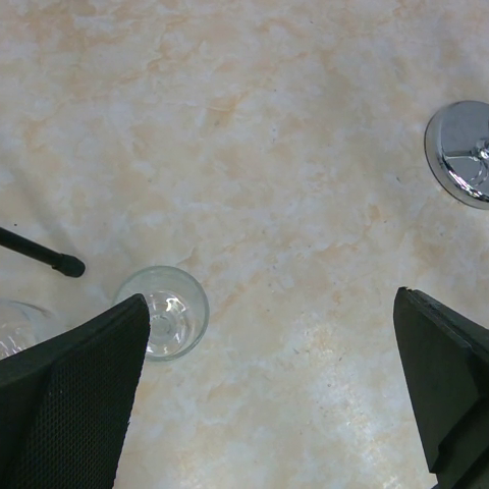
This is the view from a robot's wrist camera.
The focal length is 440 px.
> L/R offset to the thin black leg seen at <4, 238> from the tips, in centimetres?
Left by 20.9 cm
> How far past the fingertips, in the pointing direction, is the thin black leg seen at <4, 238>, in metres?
0.138 m
